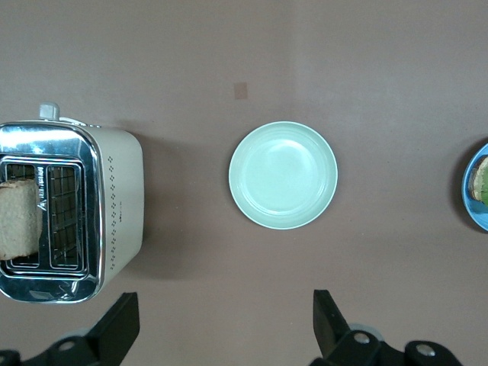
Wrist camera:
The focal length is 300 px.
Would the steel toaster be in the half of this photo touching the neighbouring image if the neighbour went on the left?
Yes.

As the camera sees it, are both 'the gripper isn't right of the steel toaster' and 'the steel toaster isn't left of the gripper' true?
No.

